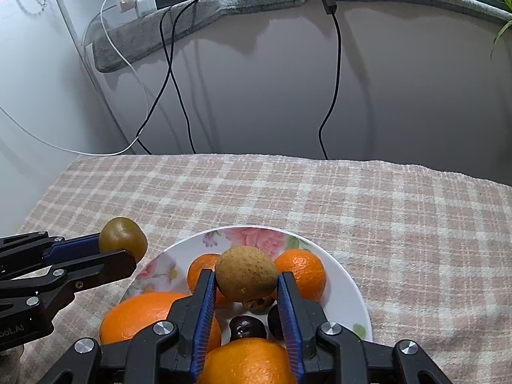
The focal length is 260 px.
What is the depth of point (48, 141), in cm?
39.6
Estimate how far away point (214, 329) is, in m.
0.14
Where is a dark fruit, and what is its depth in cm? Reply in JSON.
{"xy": [242, 326], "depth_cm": 15.6}
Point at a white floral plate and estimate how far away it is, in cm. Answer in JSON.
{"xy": [342, 303], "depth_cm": 14.9}
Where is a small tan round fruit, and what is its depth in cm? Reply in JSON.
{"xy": [245, 272], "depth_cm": 11.3}
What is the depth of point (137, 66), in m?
0.41
